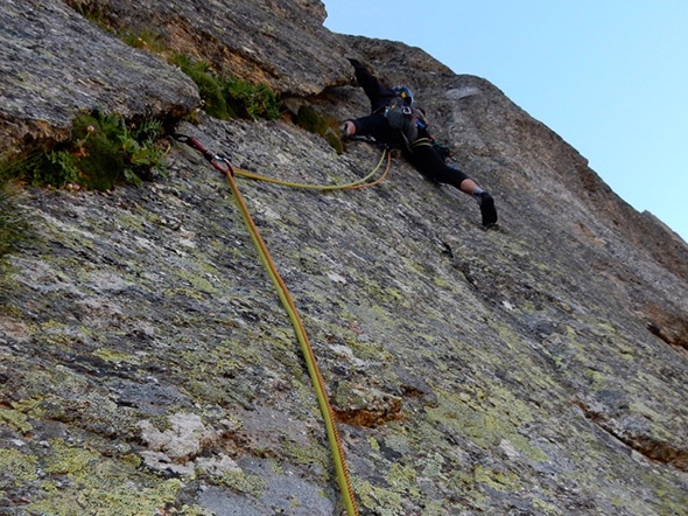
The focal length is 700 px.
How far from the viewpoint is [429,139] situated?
9.10 meters

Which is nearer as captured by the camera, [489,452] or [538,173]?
[489,452]

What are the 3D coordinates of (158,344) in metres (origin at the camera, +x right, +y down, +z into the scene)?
(-0.84, 0.39, 3.18)

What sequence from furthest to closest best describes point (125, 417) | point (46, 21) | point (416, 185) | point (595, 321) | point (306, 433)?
1. point (416, 185)
2. point (595, 321)
3. point (46, 21)
4. point (306, 433)
5. point (125, 417)

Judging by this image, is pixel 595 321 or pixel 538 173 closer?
pixel 595 321

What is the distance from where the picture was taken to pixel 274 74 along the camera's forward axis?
7.84 meters

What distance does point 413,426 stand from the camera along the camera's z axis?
383 cm

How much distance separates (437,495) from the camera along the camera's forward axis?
3.42 m

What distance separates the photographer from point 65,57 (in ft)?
15.6

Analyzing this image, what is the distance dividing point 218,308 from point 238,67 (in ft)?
14.5

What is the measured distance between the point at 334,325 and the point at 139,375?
5.14 feet

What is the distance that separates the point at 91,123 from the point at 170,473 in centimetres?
253

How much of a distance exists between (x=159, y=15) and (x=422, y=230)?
3.33 metres

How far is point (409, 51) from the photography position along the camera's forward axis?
13892mm

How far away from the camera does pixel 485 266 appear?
712cm

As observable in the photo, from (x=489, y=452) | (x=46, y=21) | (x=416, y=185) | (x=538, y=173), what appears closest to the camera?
(x=489, y=452)

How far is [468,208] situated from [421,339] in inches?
160

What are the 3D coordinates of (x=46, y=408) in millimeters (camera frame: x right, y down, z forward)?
(-1062, 535, 2514)

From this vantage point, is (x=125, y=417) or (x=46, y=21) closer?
(x=125, y=417)

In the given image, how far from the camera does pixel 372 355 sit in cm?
421

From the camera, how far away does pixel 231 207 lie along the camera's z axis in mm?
4938

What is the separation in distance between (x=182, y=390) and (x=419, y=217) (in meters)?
4.84

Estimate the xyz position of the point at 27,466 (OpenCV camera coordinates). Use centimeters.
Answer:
(-102, 67, 226)
